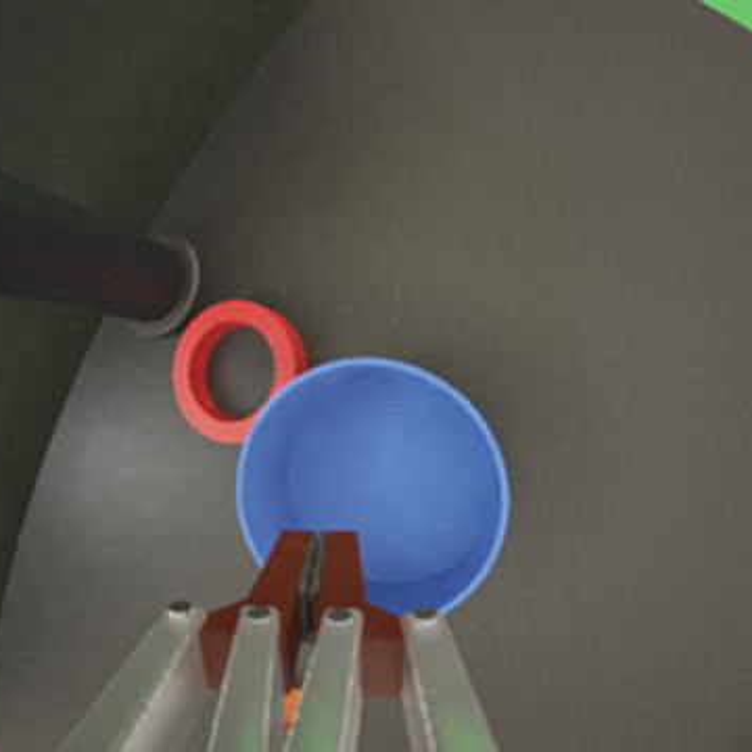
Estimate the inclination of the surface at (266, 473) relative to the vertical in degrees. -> 2°
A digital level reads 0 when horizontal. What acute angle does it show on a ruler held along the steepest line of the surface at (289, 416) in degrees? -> 87°
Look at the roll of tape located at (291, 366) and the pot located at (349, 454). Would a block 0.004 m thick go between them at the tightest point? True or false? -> true
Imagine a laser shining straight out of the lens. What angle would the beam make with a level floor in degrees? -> 77°
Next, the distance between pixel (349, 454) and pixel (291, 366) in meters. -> 0.074 m
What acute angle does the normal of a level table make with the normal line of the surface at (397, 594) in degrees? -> 86°
